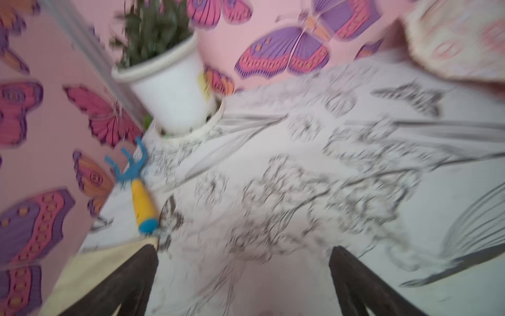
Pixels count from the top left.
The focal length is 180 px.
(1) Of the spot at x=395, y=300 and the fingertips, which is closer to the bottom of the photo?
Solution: The spot at x=395, y=300.
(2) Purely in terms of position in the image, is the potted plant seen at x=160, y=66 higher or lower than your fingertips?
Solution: Higher.
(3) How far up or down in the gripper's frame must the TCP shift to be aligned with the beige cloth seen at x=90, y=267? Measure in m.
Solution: 0.135 m down.
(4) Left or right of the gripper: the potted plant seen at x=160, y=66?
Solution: Left.
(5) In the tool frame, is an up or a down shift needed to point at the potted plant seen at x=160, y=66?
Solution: Up.
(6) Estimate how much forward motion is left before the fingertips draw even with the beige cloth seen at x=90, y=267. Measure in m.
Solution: About 0.079 m.
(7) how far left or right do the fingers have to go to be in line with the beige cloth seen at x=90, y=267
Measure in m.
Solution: 0.198 m left.
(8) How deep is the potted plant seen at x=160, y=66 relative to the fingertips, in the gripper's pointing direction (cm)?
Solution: About 23.4 cm.
